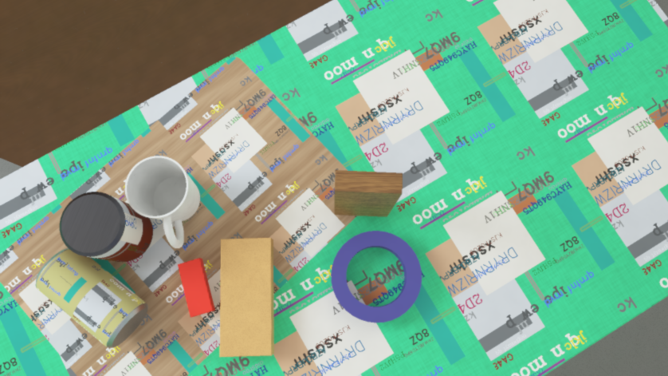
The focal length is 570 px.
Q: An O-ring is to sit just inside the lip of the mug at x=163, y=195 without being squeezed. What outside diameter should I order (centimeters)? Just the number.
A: 7.0
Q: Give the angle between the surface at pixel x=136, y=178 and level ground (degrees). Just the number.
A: 86
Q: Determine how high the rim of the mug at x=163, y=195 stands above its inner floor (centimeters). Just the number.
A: 8.2
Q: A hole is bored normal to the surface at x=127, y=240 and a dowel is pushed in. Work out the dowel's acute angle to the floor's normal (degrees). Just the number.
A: 90
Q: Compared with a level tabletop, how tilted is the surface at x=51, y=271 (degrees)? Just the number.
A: 0
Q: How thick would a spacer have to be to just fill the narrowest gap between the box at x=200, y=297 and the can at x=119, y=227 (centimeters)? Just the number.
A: 4.7
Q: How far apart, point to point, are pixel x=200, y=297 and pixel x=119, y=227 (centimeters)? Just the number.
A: 14.0
